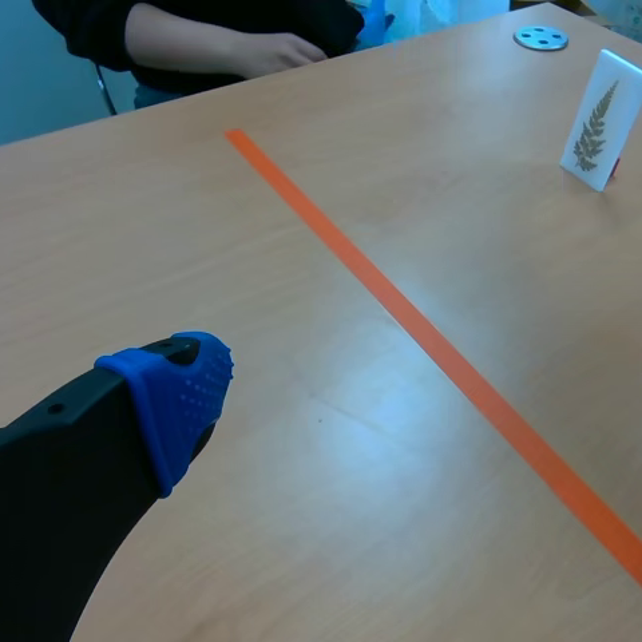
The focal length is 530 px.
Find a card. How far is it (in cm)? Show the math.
Pixel: (606, 118)
Opposite edges: (579, 178), (628, 62)
Span in pixels = √((628 − 579)² + (178 − 62)²) = 126 px
True span ≈ 11.1 cm
Depth = focal length × true span ÷ span in pixels = 530 × 11.1 ÷ 126 = 46.7 cm
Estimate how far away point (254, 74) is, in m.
0.770
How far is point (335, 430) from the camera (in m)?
0.336
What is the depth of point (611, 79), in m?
0.459
